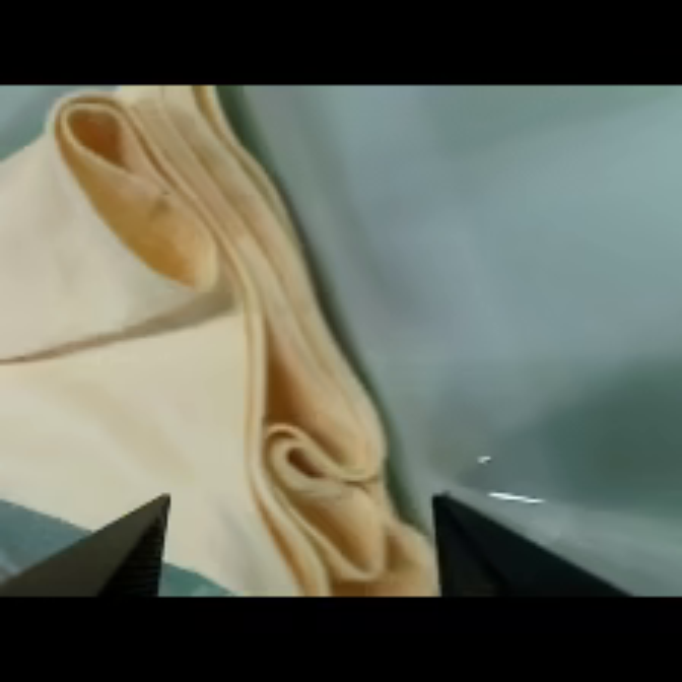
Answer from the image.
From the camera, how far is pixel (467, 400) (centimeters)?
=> Roughly 16.2cm from the viewpoint.
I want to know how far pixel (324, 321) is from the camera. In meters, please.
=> 0.175m, roughly.
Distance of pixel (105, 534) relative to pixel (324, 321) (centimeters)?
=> 7.3cm or so.
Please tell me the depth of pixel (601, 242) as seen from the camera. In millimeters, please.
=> Roughly 122mm from the viewpoint.
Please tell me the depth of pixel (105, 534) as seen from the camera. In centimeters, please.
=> I'd estimate 16.3cm.
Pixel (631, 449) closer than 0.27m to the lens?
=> yes
